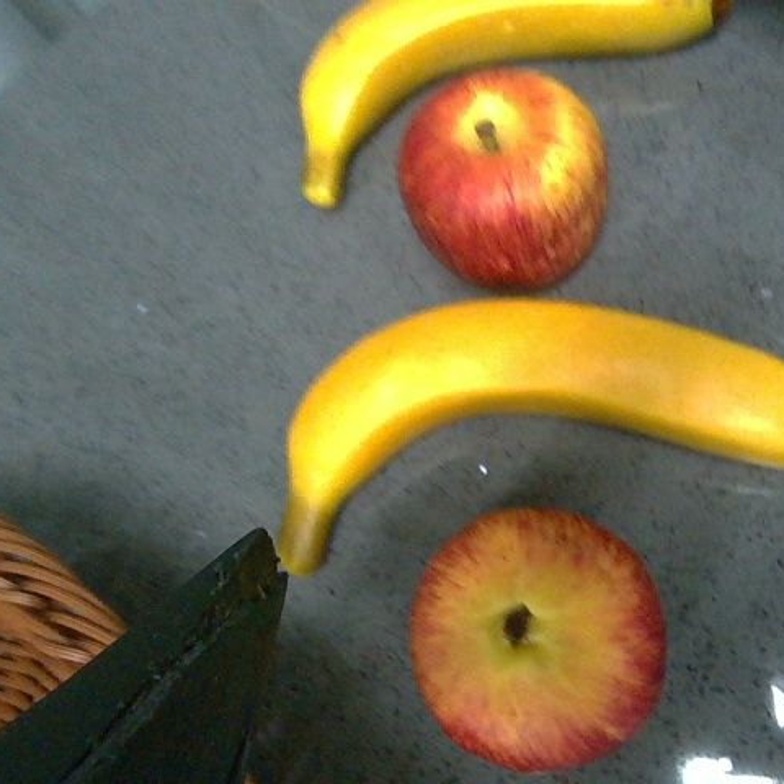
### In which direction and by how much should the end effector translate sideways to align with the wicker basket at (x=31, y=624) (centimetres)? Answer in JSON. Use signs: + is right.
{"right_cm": -12.9}

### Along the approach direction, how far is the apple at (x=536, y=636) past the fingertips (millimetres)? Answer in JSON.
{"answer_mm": 29}

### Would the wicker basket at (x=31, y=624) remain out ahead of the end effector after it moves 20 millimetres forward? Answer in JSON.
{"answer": true}

